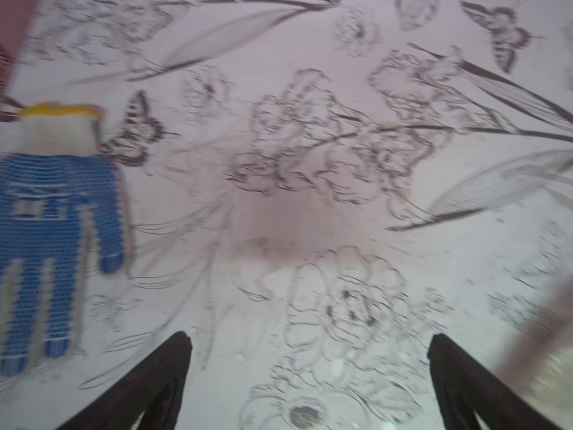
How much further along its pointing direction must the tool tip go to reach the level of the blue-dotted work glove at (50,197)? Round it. 5 inches
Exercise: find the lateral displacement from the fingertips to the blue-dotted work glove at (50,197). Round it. left 9 inches
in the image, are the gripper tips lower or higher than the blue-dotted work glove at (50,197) lower
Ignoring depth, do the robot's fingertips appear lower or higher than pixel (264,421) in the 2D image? higher
